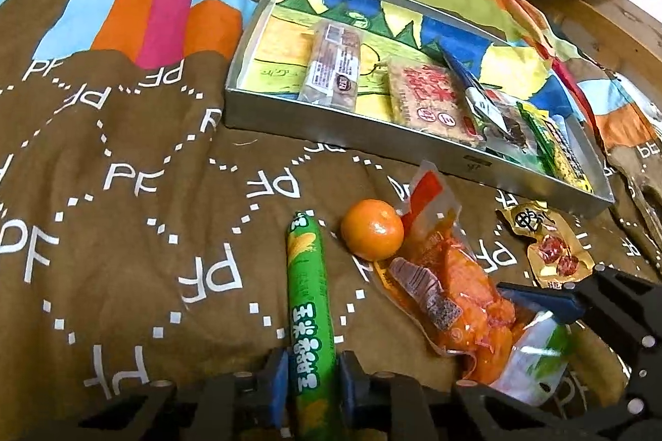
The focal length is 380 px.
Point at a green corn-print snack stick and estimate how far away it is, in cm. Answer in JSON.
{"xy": [313, 364], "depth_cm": 14.0}
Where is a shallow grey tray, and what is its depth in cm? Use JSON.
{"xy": [248, 111], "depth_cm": 22.9}
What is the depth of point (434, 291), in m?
0.174
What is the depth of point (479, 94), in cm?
26.6
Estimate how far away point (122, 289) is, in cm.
13.7
